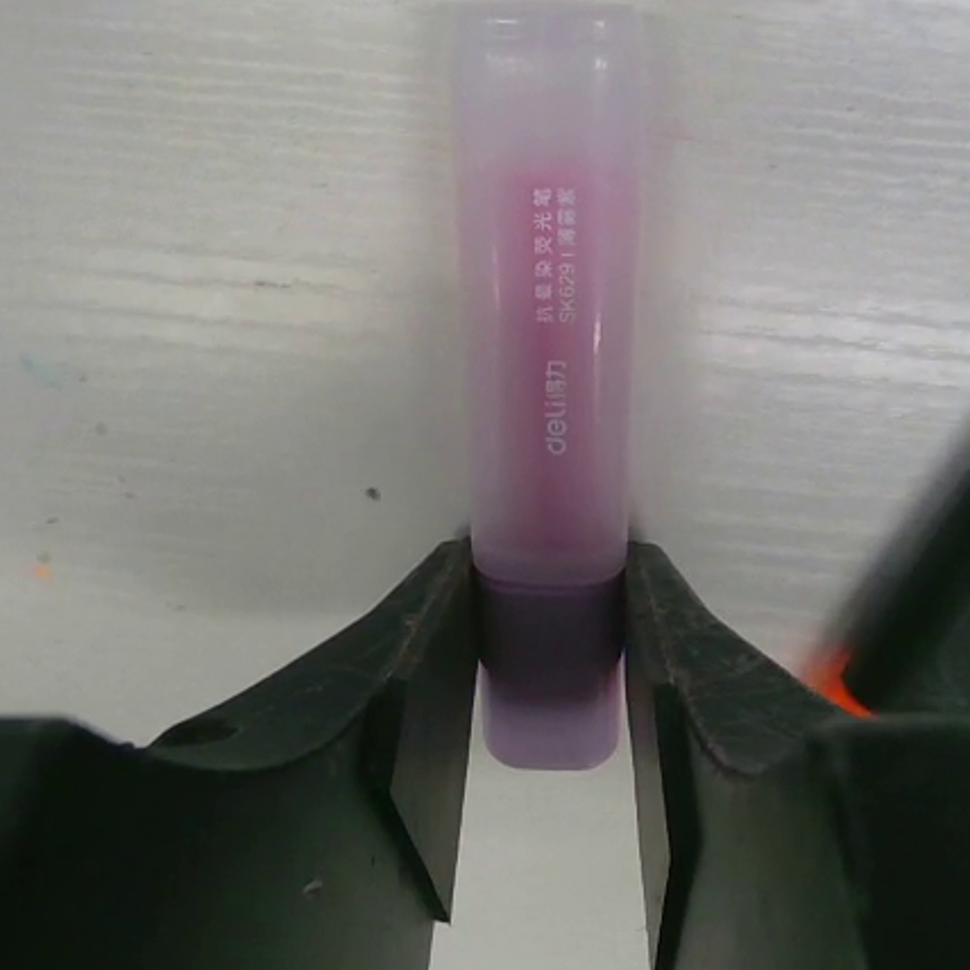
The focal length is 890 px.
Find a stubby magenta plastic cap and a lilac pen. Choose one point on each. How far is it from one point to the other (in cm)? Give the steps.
Stubby magenta plastic cap: at (547, 642), depth ≈ 13.8 cm
Lilac pen: at (547, 75), depth ≈ 10.6 cm
Offset in the image plane ≈ 7.4 cm
Depth offset = 13.8 − 10.6 = 3.2 cm
Straight-line distance = √(offset in the image plane² + depth offset²) = √(7.4² + 3.2²) = 8.1 cm
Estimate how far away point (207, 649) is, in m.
0.158
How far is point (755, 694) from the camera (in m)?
0.083
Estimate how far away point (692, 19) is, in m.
0.113
